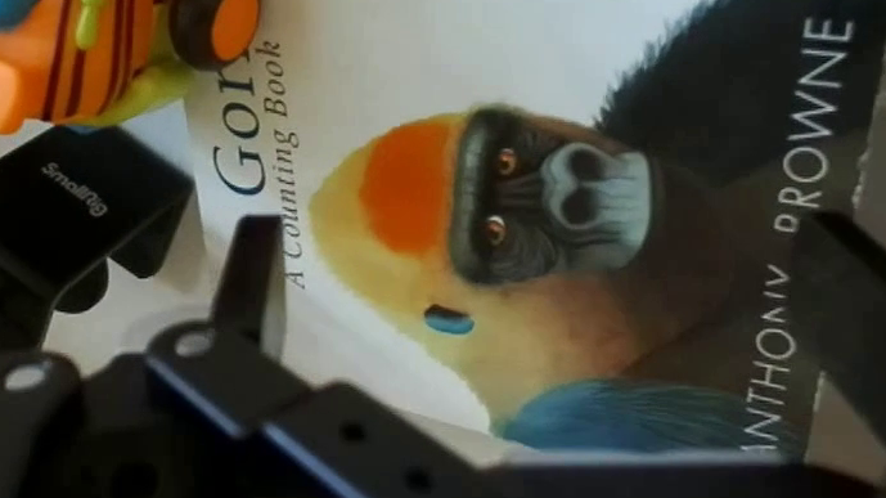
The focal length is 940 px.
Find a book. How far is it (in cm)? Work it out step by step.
Position in the image: (539, 113)
Edge pixels: (196, 164), (859, 190)
Span in pixels = sqrt((859 - 196)^2 + (190 - 164)^2) = 664 px
True span: about 18.6 cm
Depth = focal length * true span / span in pixels = 940 * 18.6 / 664 = 26.3 cm
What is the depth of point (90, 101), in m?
0.24
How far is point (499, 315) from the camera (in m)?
0.27
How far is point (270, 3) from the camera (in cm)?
26.0
